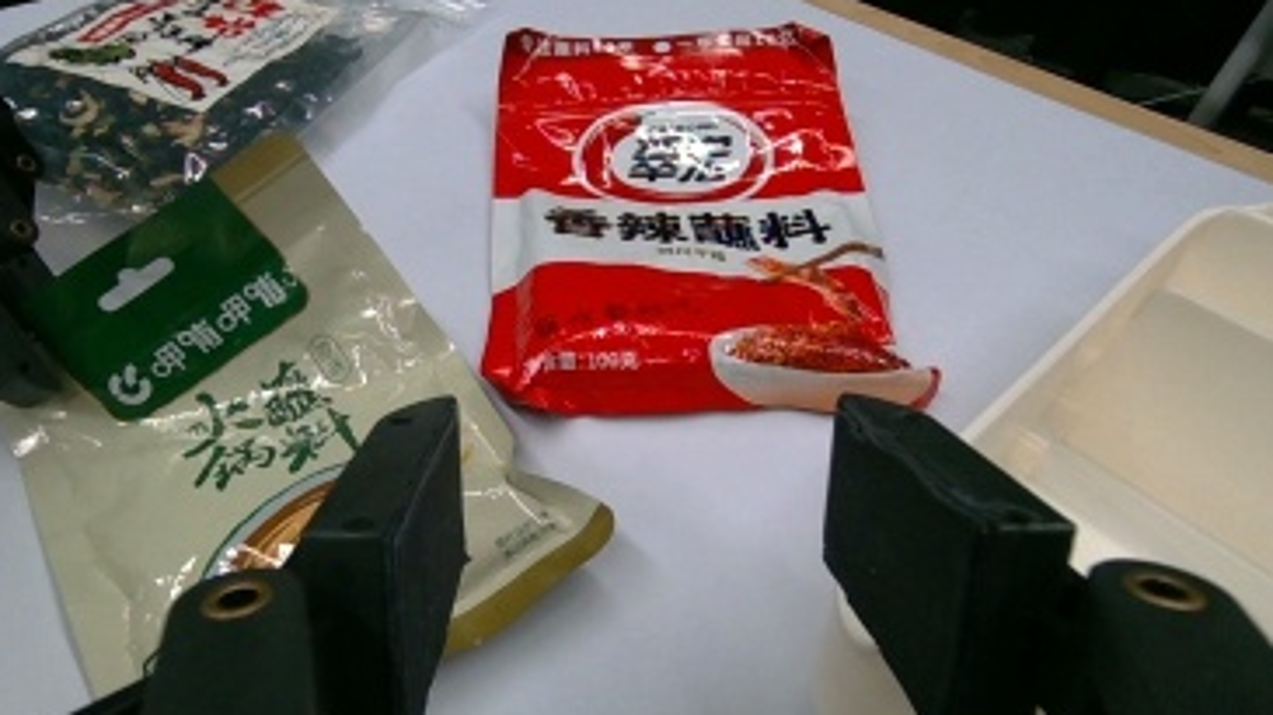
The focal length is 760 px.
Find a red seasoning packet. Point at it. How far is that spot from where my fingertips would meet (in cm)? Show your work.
Where the fingertips would meet: pixel (641, 441), depth ≈ 11.2 cm
Red seasoning packet: pixel (688, 256), depth ≈ 28.0 cm
Ahead = object depth - fingertip depth = 28.0 - 11.2 = 16.8 cm
Right of the fingertips ≈ 3.1 cm
Down from the fingertips ≈ -5.9 cm
Distance = √(ahead² + right² + down²) = √(16.8² + 3.1² + (-5.9)²) = 18.1 cm
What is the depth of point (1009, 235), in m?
0.312
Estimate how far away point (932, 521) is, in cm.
7.5
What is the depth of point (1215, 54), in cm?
164.4
